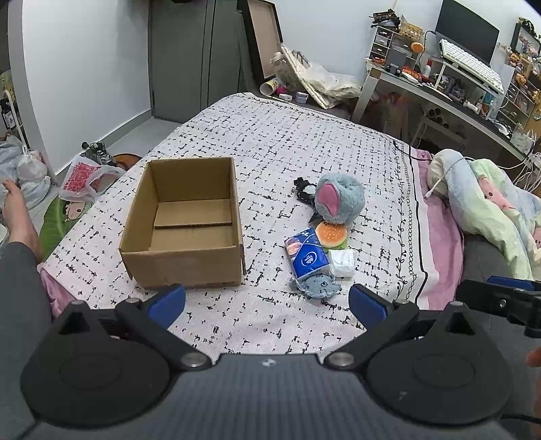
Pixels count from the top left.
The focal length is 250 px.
Of point 227,46 and the empty open cardboard box at pixel 184,223, the more remote from the camera is point 227,46.
A string stretched from the burger-shaped toy at pixel 331,234 to the cluttered desk at pixel 450,91 would measure 105.8 centimeters.
Measured in 3D, the distance from the empty open cardboard box at pixel 184,223 to the white soft block at pixel 342,262 is 26.6 centimeters.
The depth of the fluffy blue-grey plush at pixel 338,198 is 37.6 centimeters.
The fluffy blue-grey plush at pixel 338,198 and the blue tissue pack at pixel 306,257 sit about 10.4 centimeters from each other.
The cluttered desk at pixel 450,91 and the blue tissue pack at pixel 306,257 differ in depth, and the closer of them is the blue tissue pack.
Between point 63,231 and point 387,251, the distance is 121.5 centimeters.
The vector from point 227,46 to point 427,58 has a length of 106.6 centimeters.
